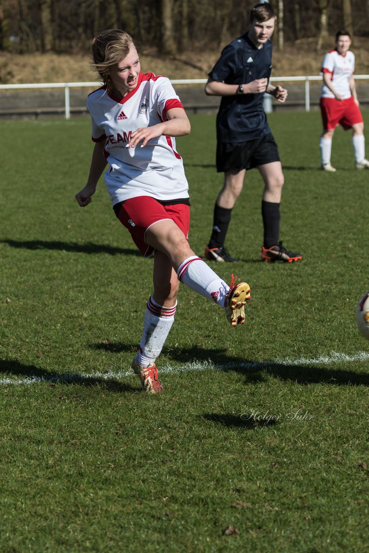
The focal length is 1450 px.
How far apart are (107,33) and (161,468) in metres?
2.18

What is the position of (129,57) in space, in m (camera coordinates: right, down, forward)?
(-0.26, -1.03, 6.77)

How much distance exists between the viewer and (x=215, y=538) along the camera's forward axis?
4.98 metres

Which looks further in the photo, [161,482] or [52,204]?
[52,204]

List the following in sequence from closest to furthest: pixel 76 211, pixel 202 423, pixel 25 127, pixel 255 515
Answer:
1. pixel 255 515
2. pixel 202 423
3. pixel 76 211
4. pixel 25 127

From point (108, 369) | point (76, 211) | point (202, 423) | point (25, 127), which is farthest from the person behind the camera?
point (25, 127)

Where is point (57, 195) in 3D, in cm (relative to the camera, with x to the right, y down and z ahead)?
(-186, -118, 2111)

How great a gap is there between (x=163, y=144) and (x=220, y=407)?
137cm

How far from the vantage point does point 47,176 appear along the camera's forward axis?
81.6 feet

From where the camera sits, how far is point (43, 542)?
501 centimetres

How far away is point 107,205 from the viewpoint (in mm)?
19766

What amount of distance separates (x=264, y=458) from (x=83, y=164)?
22.2m

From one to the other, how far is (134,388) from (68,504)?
2375 millimetres

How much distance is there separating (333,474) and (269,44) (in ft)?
26.4

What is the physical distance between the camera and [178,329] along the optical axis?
32.4ft

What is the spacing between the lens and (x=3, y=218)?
17906 mm

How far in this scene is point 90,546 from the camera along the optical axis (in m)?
4.95

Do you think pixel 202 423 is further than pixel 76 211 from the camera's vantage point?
No

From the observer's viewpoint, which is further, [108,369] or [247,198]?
[247,198]

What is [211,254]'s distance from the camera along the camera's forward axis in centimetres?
1367

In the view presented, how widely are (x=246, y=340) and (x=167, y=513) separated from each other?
4.08 m

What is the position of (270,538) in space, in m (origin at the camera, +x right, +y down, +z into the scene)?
(0.30, 0.90, 4.96)

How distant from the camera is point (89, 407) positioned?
730 centimetres
